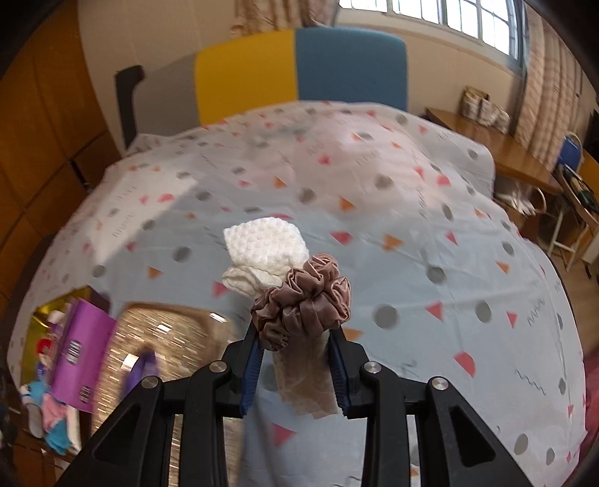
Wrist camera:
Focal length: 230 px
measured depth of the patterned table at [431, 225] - 12 inches
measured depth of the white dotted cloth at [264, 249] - 4 inches
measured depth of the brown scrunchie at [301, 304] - 4 inches
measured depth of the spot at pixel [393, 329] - 10 inches
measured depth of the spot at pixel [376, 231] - 12 inches
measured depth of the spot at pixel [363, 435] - 7 inches
